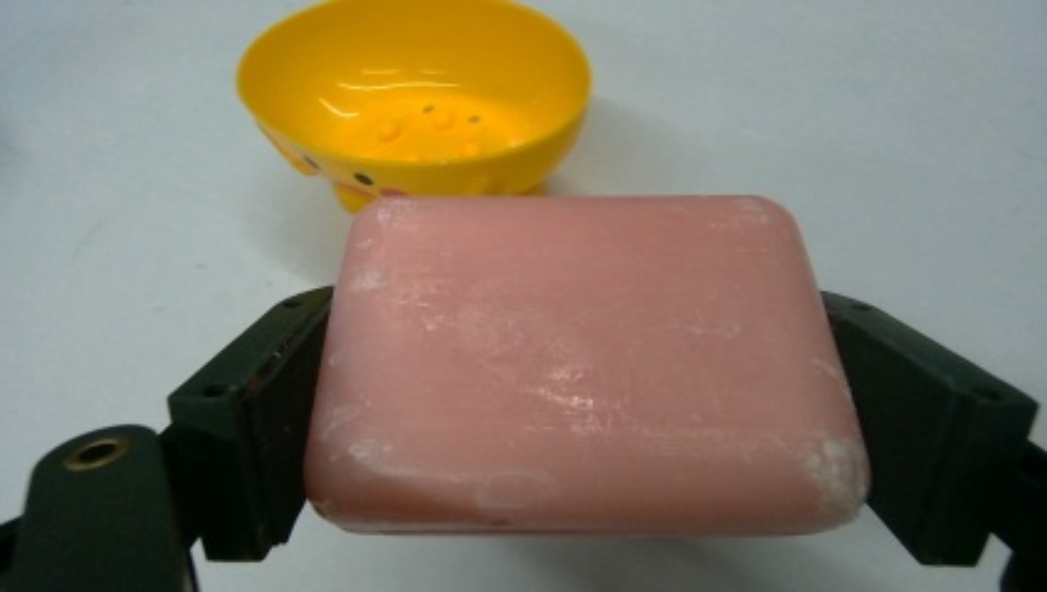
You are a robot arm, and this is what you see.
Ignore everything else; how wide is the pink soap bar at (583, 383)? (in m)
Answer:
0.048
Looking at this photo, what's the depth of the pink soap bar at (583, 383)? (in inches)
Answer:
2.7
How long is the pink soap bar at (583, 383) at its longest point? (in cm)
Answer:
6.9
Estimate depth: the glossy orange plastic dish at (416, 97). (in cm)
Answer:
20.2
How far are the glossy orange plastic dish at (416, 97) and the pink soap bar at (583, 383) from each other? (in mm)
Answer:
166
